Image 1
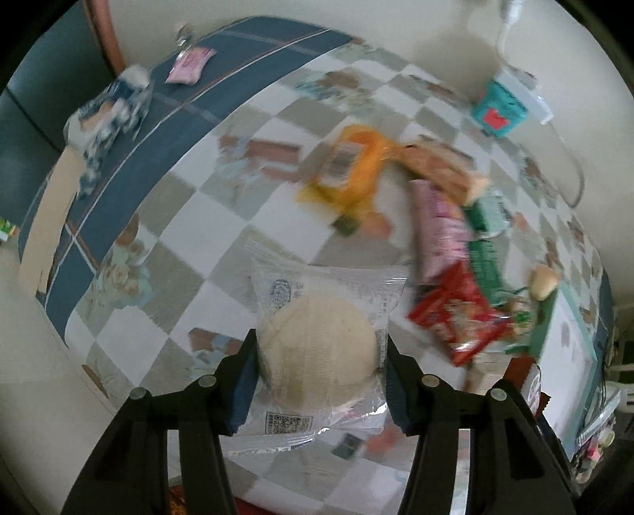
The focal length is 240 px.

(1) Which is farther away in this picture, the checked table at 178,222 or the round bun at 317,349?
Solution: checked table
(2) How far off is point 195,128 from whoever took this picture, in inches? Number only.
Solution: 8.8
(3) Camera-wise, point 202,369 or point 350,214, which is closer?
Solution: point 202,369
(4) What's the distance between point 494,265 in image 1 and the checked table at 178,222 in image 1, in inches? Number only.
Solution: 12.6
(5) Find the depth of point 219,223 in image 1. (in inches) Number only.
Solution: 8.1
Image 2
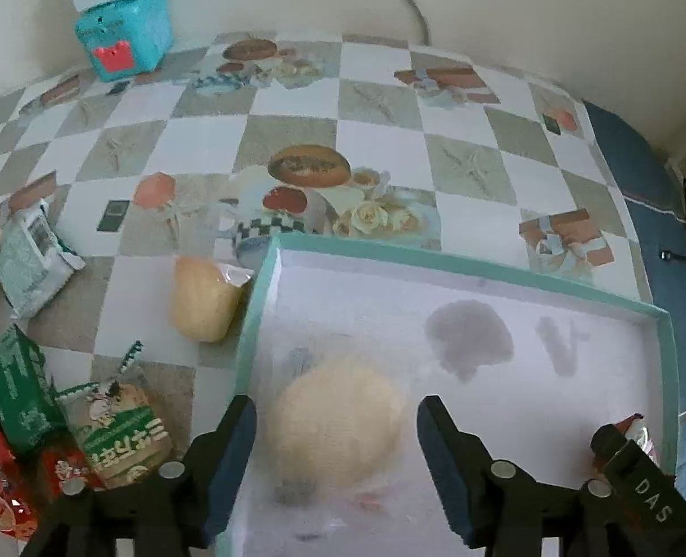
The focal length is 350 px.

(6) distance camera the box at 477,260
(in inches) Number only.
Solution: 6.8
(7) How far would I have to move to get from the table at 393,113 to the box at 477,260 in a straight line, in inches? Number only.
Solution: 5.9
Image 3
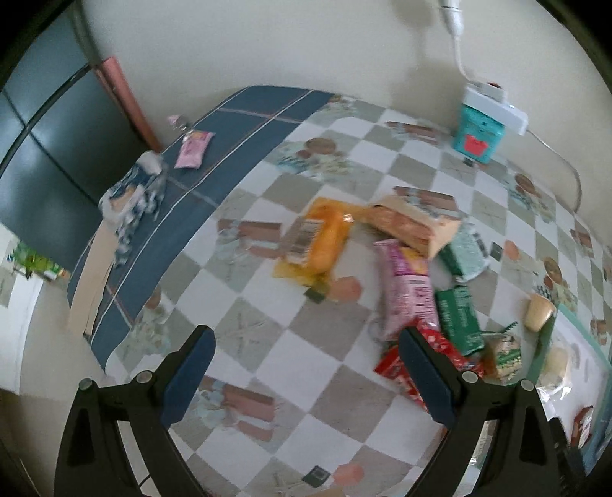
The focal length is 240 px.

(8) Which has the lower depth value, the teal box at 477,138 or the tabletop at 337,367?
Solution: tabletop
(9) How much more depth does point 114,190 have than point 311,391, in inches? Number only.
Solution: 5.2
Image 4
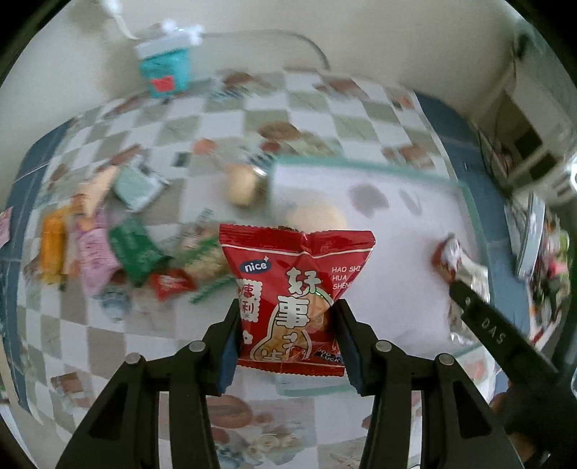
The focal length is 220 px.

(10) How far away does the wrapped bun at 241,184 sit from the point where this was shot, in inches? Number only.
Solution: 8.3
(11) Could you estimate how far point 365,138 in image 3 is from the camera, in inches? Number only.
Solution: 13.6
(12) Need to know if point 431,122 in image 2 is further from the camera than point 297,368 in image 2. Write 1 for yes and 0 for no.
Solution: 1
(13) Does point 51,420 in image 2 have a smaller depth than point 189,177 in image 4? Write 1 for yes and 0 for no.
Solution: 1
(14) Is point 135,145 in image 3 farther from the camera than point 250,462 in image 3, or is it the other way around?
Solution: point 135,145 in image 3
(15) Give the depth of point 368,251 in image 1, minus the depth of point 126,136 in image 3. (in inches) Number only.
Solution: -25.2
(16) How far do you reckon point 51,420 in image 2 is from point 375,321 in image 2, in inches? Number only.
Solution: 7.2
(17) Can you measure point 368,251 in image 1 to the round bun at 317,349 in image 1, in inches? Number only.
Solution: 5.6
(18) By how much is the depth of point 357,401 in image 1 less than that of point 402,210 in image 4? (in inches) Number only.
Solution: 6.3
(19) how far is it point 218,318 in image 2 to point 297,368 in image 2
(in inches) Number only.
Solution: 1.8
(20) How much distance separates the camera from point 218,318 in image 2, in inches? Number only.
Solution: 6.0
